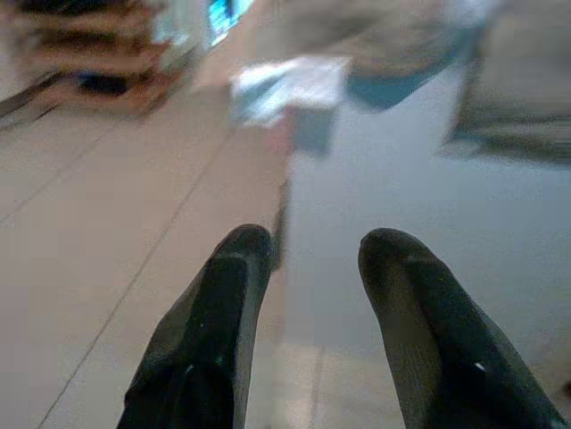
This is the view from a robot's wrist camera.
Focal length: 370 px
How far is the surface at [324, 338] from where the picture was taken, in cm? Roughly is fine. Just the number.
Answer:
88
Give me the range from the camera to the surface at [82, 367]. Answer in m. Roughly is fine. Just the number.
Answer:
0.84
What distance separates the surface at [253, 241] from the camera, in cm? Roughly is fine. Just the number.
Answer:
9
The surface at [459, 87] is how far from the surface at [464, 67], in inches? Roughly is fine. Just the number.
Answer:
1
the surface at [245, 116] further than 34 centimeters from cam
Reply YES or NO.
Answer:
YES
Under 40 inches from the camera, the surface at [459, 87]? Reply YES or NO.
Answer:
YES
